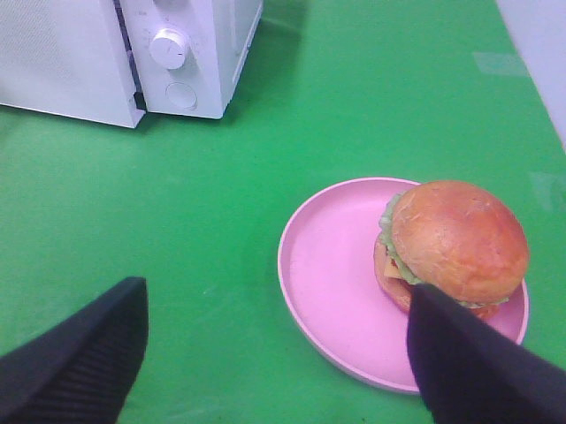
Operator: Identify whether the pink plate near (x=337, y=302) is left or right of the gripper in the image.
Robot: Right
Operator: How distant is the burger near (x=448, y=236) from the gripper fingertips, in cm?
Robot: Approx. 22.3 centimetres
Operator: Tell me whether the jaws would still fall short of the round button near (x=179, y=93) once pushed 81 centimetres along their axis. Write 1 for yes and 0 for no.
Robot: 0
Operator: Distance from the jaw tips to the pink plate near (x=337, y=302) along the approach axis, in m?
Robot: Approx. 0.221 metres
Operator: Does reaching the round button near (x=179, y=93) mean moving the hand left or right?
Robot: Left
